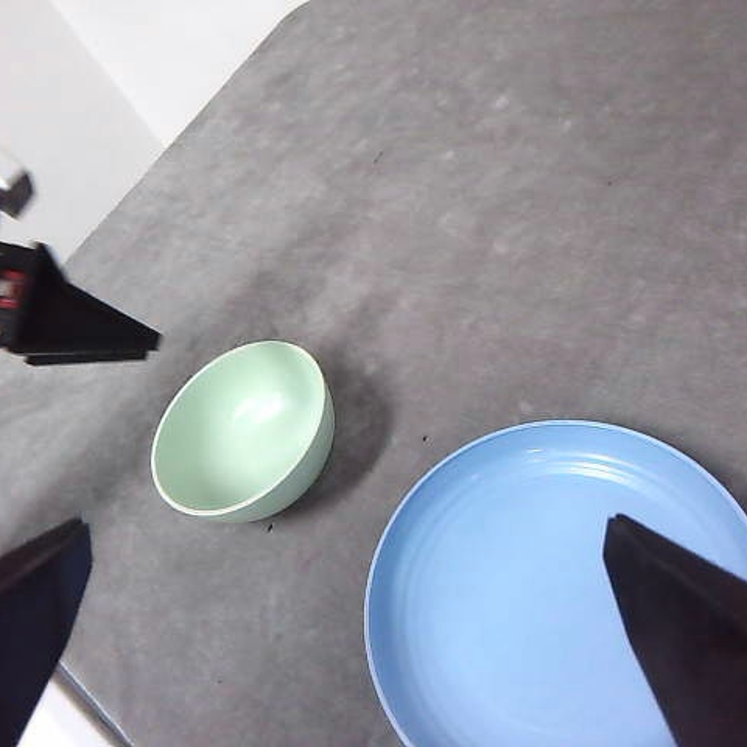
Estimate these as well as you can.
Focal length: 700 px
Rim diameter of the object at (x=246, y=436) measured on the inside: 13 cm
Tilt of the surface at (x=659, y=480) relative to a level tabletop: 35 degrees
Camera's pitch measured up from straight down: 43 degrees
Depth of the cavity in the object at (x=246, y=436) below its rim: 5 cm
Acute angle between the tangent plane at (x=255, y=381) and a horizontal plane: 49 degrees
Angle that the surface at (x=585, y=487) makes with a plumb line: 85 degrees
